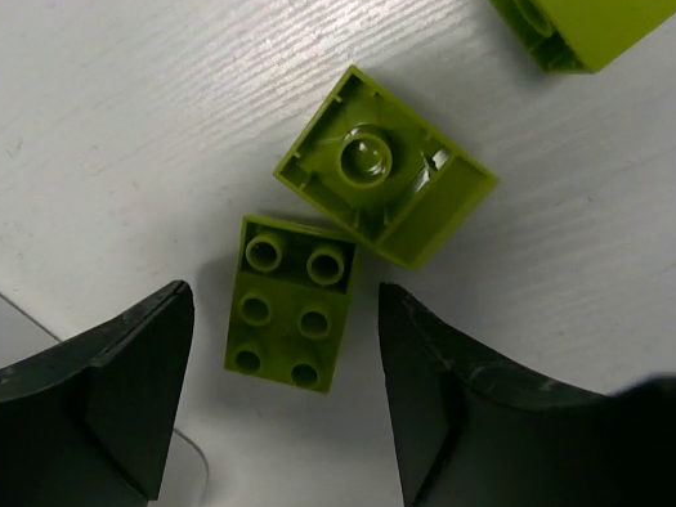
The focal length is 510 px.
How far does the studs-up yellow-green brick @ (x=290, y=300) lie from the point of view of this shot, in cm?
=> 13.5 centimetres
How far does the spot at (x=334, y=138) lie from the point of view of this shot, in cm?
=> 12.0 centimetres
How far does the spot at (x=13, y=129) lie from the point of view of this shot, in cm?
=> 14.6 centimetres
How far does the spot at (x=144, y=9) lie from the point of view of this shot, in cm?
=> 13.1 centimetres
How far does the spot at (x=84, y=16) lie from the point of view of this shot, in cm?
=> 13.3 centimetres
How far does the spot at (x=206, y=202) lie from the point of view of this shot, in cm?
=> 14.8 centimetres
